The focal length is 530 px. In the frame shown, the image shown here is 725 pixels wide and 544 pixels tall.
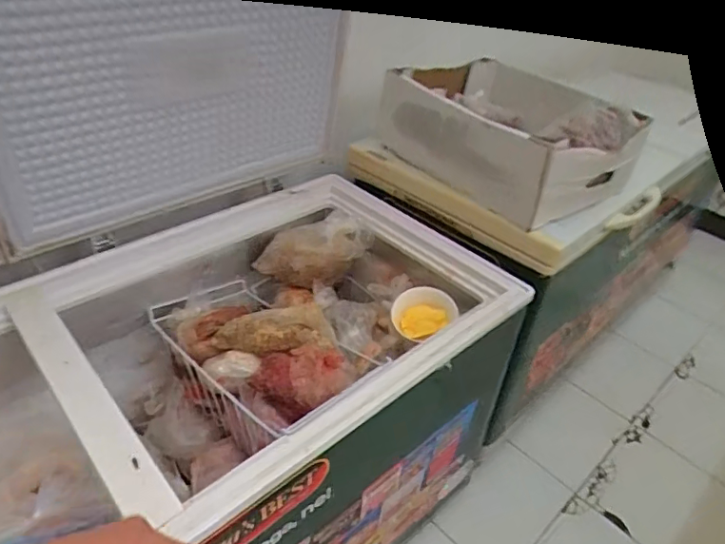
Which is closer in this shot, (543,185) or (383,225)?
(543,185)

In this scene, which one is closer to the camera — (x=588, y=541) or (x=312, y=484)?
(x=312, y=484)

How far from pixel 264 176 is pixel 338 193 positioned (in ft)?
0.591

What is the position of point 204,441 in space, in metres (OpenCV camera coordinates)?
(-0.328, 0.352, 1.094)

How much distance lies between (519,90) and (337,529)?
1083 mm

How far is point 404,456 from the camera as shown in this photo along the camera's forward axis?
1.014 meters

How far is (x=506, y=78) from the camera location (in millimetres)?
1340

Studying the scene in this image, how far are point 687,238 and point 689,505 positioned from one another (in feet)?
3.287

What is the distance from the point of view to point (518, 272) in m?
1.199

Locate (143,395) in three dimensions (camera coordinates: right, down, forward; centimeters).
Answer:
(-50.5, 28.4, 121.6)

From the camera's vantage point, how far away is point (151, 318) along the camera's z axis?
1.143 m

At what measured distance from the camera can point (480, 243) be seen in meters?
1.222

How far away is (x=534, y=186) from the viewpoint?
1.061 metres

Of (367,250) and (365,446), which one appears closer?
(365,446)

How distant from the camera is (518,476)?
4.914 ft

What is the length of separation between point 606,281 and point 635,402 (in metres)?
0.504

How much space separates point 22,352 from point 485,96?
1173 millimetres

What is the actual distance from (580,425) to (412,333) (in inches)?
33.57

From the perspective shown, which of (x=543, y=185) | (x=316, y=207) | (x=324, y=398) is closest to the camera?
(x=324, y=398)

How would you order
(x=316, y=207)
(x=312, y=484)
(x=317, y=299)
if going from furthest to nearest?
1. (x=316, y=207)
2. (x=317, y=299)
3. (x=312, y=484)

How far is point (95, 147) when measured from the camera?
947 mm

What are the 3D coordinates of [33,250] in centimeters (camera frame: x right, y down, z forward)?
(-60.9, -4.0, 97.8)

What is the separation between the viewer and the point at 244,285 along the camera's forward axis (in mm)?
1261
